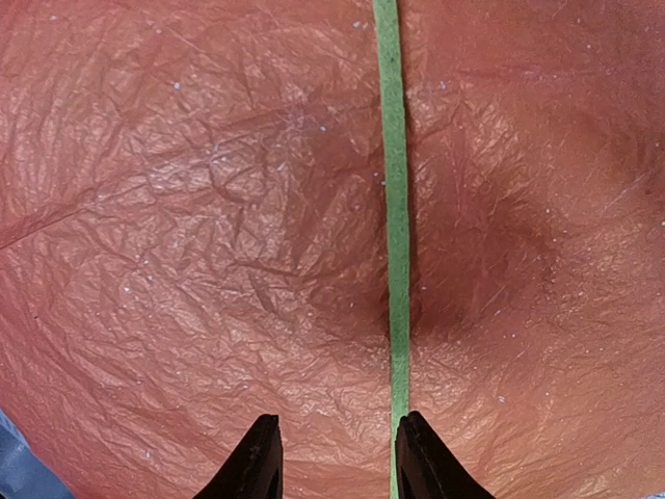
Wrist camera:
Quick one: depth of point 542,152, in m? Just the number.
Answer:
0.091
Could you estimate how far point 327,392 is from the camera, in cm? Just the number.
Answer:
12.9
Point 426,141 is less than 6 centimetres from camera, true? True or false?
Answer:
False.
